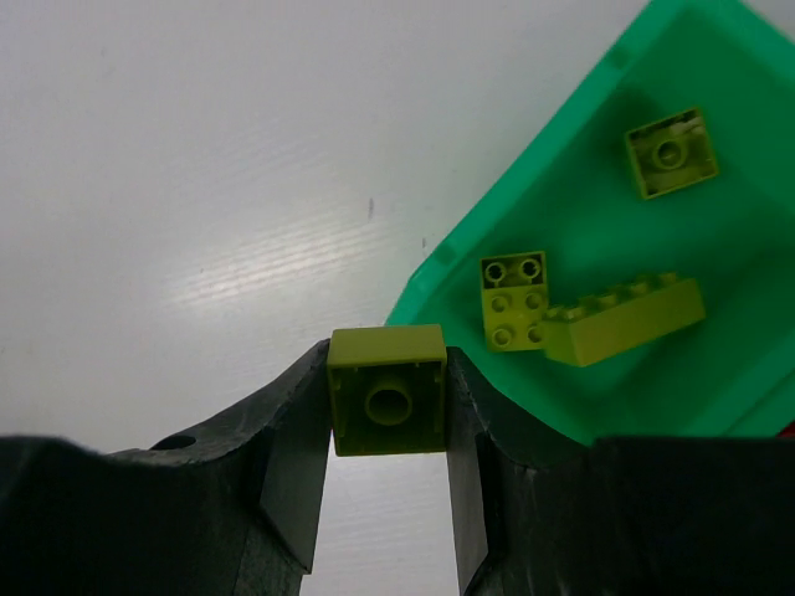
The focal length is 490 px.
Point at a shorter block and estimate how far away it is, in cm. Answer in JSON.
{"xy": [385, 369], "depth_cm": 12.9}
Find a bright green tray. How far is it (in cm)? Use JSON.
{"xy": [567, 201], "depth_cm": 24.1}
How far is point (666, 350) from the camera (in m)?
0.232
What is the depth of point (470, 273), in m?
0.251
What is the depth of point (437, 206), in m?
0.256
